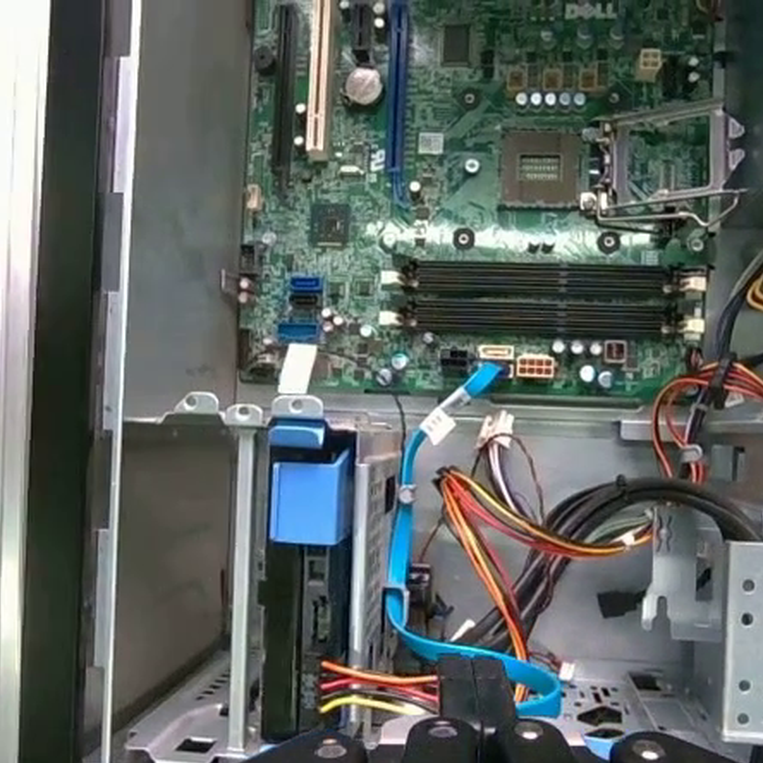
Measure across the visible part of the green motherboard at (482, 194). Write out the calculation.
True size ≈ 23.9 cm
Edge pixels: (249, 184), (710, 204)
Apparent size = √((710 - 249)² + (204 - 184)²) = 461 px
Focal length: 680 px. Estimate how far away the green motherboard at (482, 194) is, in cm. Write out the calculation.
Distance from the camera = focal length · true size / apparent size = 680 · 23.9 / 461 = 35.3 cm
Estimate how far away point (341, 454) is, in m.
0.231
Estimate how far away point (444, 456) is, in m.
0.365
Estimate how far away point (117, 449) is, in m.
0.216
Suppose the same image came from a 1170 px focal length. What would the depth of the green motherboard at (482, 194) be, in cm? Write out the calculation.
Distance from the camera = focal length · true size / apparent size = 1170 · 23.9 / 461 = 60.7 cm
